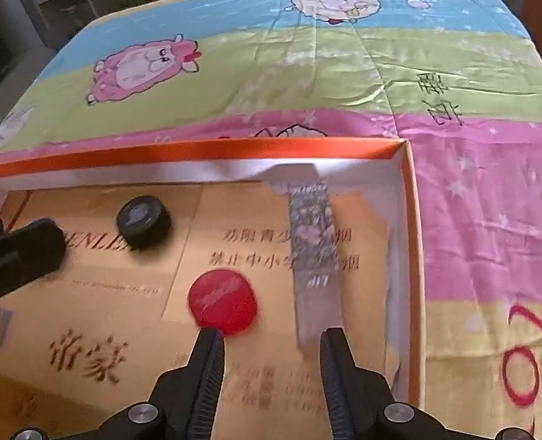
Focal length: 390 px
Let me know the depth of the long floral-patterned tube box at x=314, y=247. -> ~16 cm
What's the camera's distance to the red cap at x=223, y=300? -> ~16 cm
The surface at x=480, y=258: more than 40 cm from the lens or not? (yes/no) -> no
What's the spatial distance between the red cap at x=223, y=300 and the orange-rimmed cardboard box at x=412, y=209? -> ~9 cm
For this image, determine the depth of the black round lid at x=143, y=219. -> ~20 cm
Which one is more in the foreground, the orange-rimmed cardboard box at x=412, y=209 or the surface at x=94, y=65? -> the orange-rimmed cardboard box at x=412, y=209
